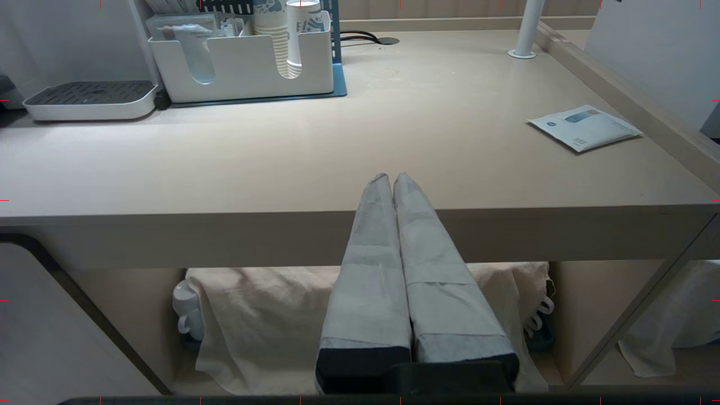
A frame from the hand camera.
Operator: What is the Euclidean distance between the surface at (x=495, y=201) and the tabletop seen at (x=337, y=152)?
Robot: 21cm
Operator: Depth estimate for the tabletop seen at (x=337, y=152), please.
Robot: 50cm
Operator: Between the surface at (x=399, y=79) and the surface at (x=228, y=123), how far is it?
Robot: 32cm
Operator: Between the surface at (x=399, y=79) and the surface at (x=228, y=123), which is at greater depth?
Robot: The surface at (x=399, y=79)
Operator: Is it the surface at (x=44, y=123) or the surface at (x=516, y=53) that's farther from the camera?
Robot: The surface at (x=516, y=53)
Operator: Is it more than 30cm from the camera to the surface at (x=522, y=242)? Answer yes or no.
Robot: Yes
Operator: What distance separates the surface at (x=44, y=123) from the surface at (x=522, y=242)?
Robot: 74cm
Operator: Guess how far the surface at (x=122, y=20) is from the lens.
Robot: 57cm
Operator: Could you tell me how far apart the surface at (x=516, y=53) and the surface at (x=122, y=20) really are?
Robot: 73cm
